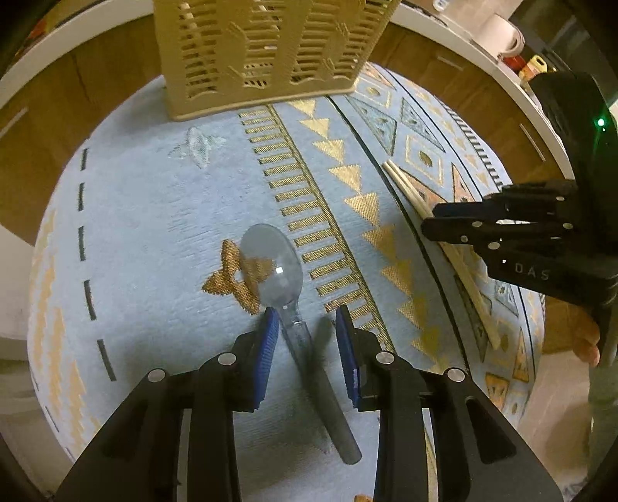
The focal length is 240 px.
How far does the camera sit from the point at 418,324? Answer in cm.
approx. 15.0 cm
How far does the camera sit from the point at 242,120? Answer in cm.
approx. 16.3 cm
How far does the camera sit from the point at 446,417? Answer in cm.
approx. 5.4 cm
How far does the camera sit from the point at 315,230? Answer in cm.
approx. 15.1 cm
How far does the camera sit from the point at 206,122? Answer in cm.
approx. 15.5 cm
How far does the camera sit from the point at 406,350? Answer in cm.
approx. 14.3 cm
